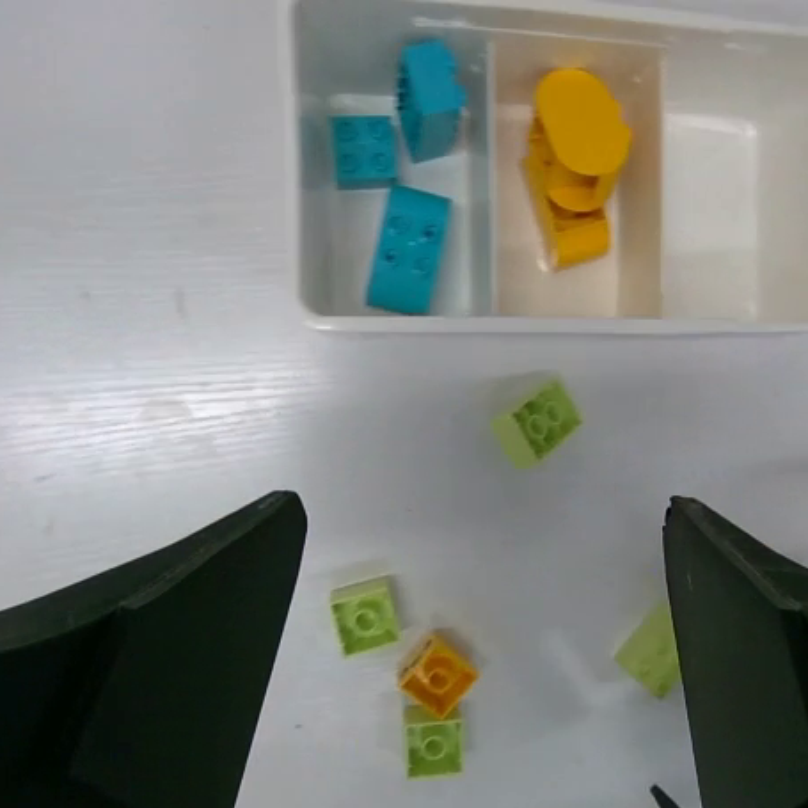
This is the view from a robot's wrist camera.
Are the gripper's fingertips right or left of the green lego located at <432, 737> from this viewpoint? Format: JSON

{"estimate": "right"}

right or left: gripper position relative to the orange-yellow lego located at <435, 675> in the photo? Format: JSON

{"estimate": "right"}

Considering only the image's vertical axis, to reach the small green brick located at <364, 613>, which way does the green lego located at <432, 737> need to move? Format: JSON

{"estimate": "up"}

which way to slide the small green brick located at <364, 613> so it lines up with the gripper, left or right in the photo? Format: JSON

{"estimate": "right"}

